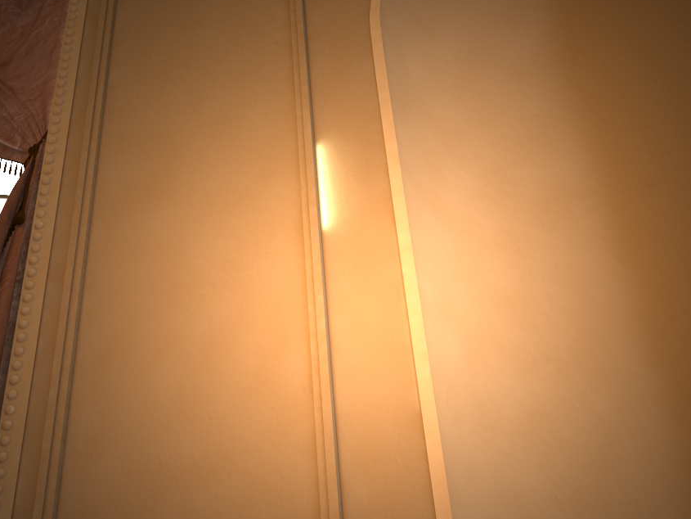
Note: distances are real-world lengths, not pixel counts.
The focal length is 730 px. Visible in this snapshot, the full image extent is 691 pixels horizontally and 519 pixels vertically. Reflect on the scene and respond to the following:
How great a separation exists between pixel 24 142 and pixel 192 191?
0.64 meters

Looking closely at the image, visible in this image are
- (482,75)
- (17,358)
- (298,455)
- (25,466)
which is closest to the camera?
(298,455)

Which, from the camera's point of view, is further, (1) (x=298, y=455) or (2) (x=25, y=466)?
(2) (x=25, y=466)

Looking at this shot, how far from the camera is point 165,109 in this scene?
2165mm

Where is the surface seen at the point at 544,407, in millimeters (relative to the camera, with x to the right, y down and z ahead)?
(446, 331, 1602)

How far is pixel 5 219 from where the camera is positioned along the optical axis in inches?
78.8

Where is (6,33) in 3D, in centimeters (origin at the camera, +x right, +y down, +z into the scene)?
(-114, -76, 253)

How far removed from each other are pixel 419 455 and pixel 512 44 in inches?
55.0

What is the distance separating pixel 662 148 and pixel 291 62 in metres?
1.02

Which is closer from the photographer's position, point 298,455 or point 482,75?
point 298,455

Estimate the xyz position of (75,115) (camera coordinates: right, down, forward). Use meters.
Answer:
(-0.82, -0.43, 2.25)

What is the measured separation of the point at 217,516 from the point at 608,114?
4.82 feet

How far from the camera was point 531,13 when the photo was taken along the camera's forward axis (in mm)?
2252

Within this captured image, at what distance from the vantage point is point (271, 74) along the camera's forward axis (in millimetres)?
2089

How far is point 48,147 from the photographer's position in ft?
7.13

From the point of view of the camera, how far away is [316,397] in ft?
4.92

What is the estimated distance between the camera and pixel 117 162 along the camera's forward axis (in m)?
2.10

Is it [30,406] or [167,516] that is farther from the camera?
[30,406]

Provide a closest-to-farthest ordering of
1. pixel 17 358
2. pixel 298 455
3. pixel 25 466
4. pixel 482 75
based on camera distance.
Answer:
pixel 298 455
pixel 25 466
pixel 17 358
pixel 482 75

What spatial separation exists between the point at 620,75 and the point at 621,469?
1.11 m

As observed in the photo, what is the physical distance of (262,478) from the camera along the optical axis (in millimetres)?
1471

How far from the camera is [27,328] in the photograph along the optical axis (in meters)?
1.85

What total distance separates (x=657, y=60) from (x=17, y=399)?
1.87m
